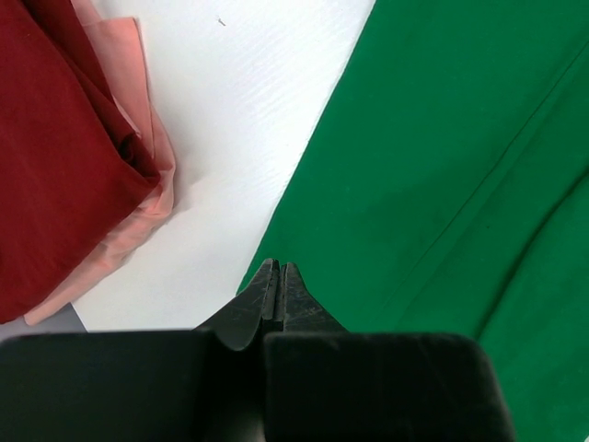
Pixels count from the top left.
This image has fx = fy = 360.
Input: Roughly how far is the spot at (502, 158) from the spot at (477, 316) in the actual scene in centimetres? Number only.
Output: 10.0
Input: For the spot at (502, 158) and the spot at (211, 287), whose distance to the camera is larger?
Output: spot at (211, 287)
Input: What distance is the spot at (535, 39) from the camera at in centimetres? Number only.
Output: 18.7
Input: Find the depth of the spot at (452, 214). In centimetres, please. Number only.
Output: 22.0
